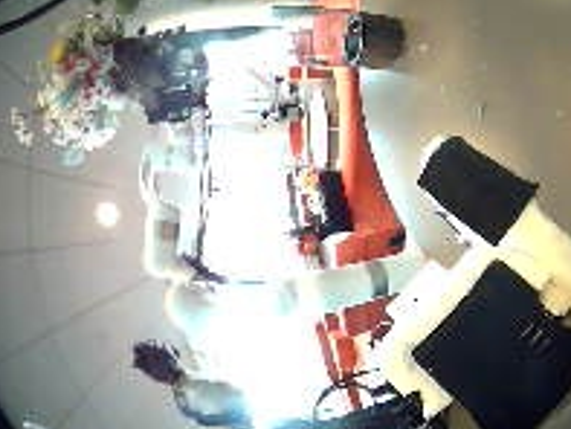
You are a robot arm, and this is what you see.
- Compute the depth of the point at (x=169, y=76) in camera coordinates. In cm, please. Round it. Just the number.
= 32
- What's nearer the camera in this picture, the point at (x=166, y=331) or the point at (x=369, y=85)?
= point at (x=369, y=85)
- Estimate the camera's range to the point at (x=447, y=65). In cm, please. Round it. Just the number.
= 21
